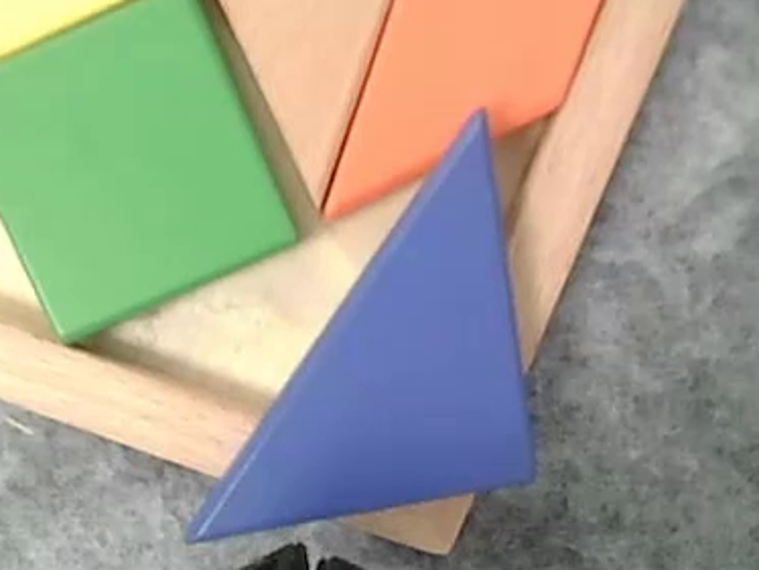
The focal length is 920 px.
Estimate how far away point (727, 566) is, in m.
0.143
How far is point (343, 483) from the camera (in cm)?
11.9
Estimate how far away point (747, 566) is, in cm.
14.3
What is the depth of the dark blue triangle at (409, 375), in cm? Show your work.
True size ~ 3.2 cm
Edge pixels: (330, 321), (533, 459)
Size in the image = sqrt((533 - 330)**2 + (459 - 321)**2) = 245 px
Depth = focal length * true size / size in the image = 920 * 3.2 / 245 = 12.0 cm
